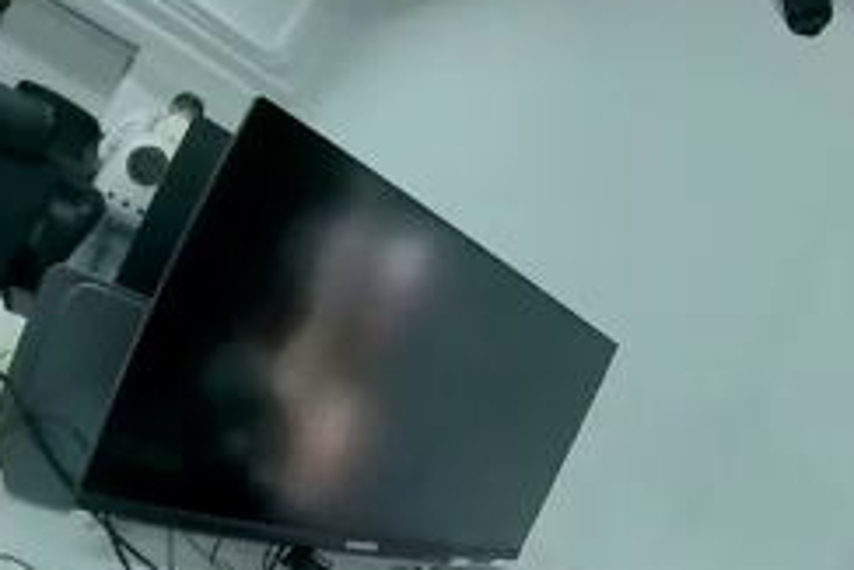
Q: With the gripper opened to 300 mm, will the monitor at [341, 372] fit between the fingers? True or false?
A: False
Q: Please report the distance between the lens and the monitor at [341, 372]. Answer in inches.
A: 19.3 in
